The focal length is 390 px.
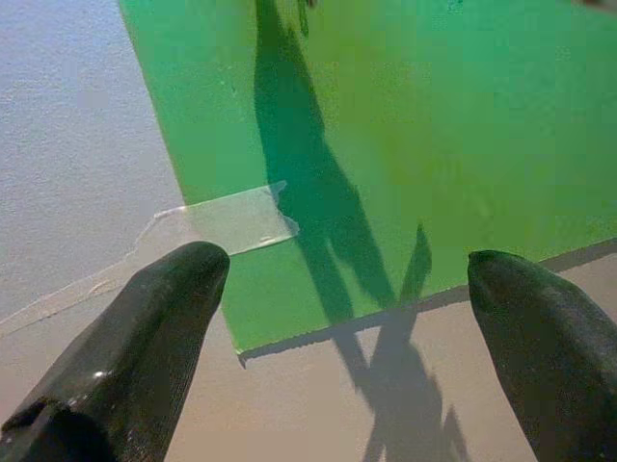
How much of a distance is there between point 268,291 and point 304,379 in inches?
3.73

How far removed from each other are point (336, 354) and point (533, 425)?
0.253m

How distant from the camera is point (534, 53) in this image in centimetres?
25.9

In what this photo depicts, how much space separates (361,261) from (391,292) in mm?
41

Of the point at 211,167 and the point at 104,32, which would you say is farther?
the point at 211,167

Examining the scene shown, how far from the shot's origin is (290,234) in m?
0.266

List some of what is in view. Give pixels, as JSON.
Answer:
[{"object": "clear glossy tape strip", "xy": [227, 222]}]

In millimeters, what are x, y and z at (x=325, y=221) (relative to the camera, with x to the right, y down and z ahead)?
(9, -5, 267)

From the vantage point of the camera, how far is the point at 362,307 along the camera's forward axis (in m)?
0.305

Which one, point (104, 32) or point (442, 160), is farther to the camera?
point (442, 160)

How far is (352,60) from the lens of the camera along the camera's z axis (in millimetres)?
226

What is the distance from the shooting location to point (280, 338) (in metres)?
0.300

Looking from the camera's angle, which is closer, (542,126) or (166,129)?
(166,129)

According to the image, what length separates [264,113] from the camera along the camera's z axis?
22.8cm

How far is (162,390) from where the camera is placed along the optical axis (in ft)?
0.232

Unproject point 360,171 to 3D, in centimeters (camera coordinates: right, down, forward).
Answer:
(3.2, -3.8, 25.7)

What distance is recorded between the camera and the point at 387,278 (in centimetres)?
29.8
